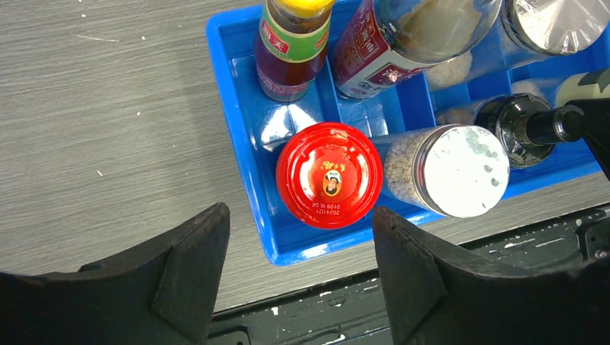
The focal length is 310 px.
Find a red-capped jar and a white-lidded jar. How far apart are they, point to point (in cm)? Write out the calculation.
Red-capped jar: pixel (329, 172), depth ≈ 18.8 cm
White-lidded jar: pixel (445, 161), depth ≈ 18.3 cm
Gap in the image plane ≈ 6.9 cm
Depth gap = 18.8 − 18.3 = 0.5 cm
Total distance = √(gap in the image plane² + depth gap²) = √(6.9² + 0.5²) = 6.9 cm
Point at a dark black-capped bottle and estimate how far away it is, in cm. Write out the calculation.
Location: (530, 126)
Opposite edges: (507, 96), (516, 168)
Apparent size = √((516 − 507)² + (168 − 96)²) = 73 px
Actual size ≈ 5.6 cm
Depth = focal length × actual size ÷ apparent size = 310 × 5.6 ÷ 73 = 23.8 cm
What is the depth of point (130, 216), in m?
0.309
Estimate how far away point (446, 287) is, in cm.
7.2
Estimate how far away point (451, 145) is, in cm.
18.3
